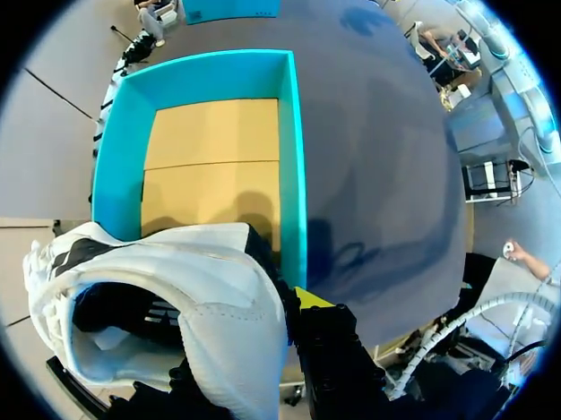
the depth at the point at [401, 339], in millimetres? Leave out the unit.
=> 1180
What's the z-distance of the box at pixel [293, 158] from the camera, in millimetres? Leave out the unit.
=> 227
Quick one: how much further out is the point at [329, 261] than the point at [263, 80], in millimetres? Leave out the unit.
=> 64
Camera-to-point at [418, 245] range, in millimetres? Leave out the unit.
=> 381
